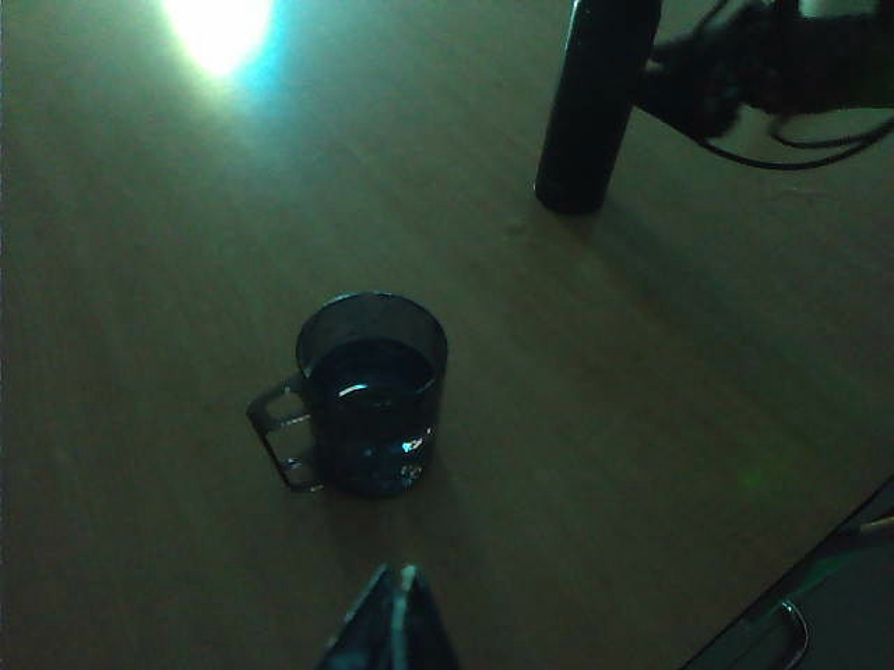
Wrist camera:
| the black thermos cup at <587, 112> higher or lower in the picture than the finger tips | higher |
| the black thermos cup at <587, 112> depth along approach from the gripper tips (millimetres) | 362 |
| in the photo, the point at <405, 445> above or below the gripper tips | above |
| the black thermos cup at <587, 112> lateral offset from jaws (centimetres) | right: 10.3 |
